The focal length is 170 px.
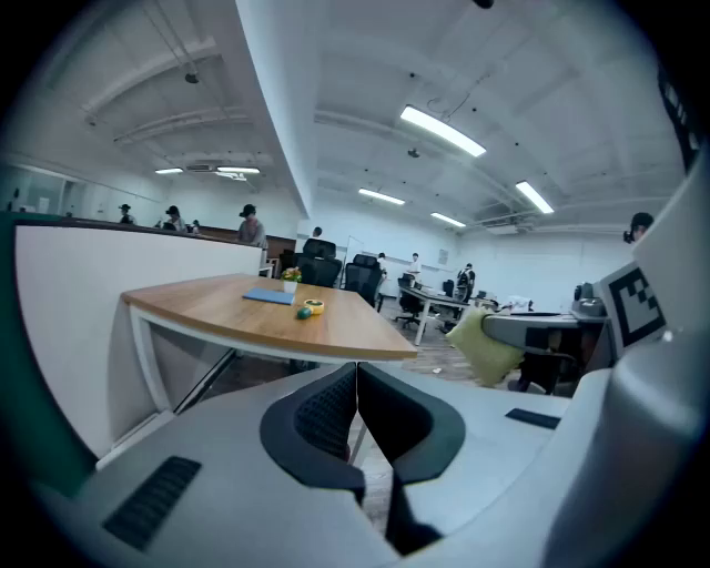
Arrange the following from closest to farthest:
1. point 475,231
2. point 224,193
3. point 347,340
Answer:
point 347,340 < point 224,193 < point 475,231

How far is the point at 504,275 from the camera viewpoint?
4.106m

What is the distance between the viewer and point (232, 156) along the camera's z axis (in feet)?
10.928

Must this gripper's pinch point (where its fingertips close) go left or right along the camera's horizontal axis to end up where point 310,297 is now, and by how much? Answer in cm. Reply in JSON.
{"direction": "left", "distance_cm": 25.4}

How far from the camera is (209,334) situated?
37.2 cm

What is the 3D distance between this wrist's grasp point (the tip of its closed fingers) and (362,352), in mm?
373

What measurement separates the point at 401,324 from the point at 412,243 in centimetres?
340.1

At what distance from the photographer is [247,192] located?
14.732 ft

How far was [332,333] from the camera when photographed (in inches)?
20.02

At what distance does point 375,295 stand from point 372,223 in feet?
12.273

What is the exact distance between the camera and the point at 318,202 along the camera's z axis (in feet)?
16.597

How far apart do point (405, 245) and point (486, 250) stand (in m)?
2.858

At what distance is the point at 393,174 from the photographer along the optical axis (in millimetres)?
3938

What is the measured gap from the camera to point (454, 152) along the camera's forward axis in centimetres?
254.8

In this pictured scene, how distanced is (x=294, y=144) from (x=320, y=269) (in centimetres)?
189.5

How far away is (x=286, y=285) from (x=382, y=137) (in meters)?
3.334

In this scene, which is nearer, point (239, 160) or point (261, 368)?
point (261, 368)

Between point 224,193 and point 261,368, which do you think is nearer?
point 261,368

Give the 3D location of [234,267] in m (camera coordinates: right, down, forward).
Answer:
(-0.947, -0.118, 1.159)

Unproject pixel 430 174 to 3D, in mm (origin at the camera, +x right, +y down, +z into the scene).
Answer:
(1880, -2688, 3553)

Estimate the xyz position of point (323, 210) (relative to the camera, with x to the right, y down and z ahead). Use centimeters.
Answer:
(-101.8, -233.6, 511.1)

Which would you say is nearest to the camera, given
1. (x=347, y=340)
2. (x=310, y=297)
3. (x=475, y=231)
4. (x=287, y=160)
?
(x=347, y=340)

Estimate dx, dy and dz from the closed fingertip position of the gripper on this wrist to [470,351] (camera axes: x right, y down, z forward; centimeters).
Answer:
(13.3, 3.0, 6.3)

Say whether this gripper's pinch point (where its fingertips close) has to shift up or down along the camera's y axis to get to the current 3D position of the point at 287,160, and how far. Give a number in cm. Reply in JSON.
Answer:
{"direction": "up", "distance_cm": 172.3}

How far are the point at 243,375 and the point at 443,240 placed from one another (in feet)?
22.375

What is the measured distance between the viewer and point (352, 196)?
521.9 cm

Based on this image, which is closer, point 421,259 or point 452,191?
point 452,191
